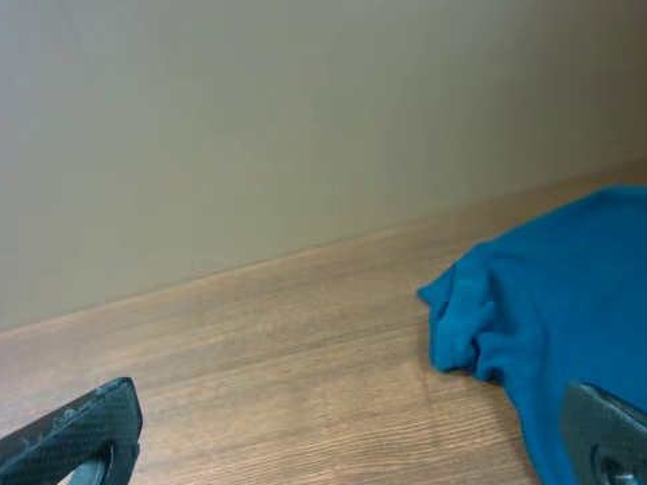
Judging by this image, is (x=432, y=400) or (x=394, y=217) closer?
(x=432, y=400)

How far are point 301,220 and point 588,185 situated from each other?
0.406m

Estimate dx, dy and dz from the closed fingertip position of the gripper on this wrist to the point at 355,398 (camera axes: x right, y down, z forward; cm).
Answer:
(1.9, 9.2, 26.1)

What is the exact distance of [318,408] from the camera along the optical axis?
0.357 metres

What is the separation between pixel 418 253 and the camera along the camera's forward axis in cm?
53.9

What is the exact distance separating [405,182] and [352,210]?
8.3 centimetres

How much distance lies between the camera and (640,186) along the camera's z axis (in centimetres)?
49.3

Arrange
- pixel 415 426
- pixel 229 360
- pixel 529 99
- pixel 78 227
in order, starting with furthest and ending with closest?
pixel 78 227
pixel 529 99
pixel 229 360
pixel 415 426

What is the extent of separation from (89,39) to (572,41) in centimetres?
57.7

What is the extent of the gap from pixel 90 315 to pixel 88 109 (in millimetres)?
285

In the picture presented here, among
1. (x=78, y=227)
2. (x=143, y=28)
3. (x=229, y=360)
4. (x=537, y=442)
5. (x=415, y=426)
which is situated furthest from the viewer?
(x=78, y=227)

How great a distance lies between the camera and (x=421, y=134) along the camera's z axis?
0.572 meters

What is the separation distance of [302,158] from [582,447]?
525mm

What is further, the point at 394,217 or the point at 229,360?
the point at 394,217

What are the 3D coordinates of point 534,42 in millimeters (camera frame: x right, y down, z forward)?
(265, -252, 525)

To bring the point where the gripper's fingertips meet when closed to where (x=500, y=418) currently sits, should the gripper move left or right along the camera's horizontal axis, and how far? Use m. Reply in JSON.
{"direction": "right", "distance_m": 0.117}

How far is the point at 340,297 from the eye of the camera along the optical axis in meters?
0.503

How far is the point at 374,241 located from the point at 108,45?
1.295 ft

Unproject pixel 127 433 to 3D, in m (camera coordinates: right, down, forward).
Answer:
(-0.040, 0.039, 0.093)

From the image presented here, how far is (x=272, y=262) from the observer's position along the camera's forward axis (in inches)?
25.11

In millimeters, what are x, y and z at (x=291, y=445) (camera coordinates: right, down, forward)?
(-23, 153, 332)

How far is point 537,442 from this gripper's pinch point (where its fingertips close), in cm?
22.8

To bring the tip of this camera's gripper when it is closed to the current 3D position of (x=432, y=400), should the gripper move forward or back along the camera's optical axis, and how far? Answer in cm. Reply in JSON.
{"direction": "forward", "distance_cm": 23.4}

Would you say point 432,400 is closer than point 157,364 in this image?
Yes

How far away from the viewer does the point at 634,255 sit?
399 mm

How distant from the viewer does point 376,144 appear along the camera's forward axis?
57.6 centimetres

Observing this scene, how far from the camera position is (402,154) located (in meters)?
0.583
